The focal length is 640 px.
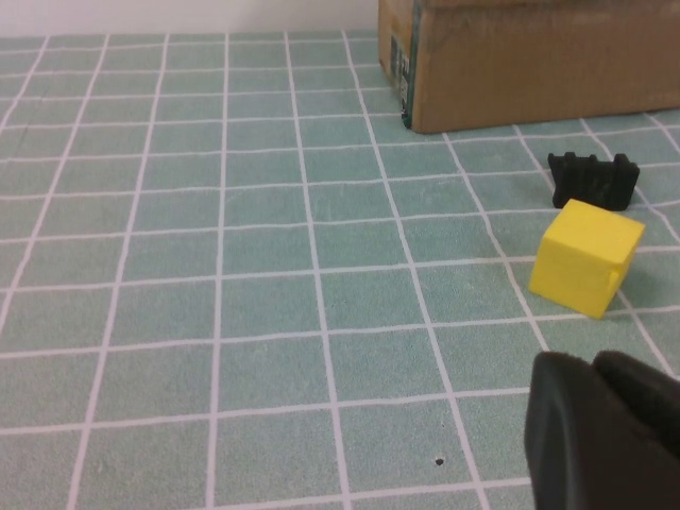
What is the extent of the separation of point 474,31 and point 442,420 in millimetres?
245

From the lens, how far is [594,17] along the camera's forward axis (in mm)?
401

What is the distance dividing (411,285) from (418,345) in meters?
0.041

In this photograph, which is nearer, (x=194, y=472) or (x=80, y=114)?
(x=194, y=472)

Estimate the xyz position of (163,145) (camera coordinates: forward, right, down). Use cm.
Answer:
(43.2, -11.5, -8.3)

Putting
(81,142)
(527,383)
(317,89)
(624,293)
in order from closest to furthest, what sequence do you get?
(527,383), (624,293), (81,142), (317,89)

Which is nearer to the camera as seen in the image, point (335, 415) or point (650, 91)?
point (335, 415)

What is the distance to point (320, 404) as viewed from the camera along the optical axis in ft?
0.907

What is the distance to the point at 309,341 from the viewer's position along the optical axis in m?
0.303

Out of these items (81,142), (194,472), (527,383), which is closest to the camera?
(194,472)

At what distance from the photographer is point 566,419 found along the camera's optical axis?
0.070m

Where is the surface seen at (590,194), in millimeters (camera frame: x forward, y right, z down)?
(373, 146, -43)

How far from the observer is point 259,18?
56.2 cm

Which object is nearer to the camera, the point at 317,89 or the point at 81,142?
the point at 81,142

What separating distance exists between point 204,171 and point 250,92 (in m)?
0.108

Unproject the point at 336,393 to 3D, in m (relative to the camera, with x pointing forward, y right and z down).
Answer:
(0.281, 0.000, 0.054)

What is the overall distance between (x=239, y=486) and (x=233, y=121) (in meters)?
0.281

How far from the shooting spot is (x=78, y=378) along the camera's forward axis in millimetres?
286

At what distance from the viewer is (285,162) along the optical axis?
1.369ft

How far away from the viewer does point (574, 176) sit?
371 millimetres

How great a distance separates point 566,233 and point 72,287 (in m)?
0.244

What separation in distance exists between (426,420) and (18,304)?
0.205 meters

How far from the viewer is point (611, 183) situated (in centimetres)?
36.7
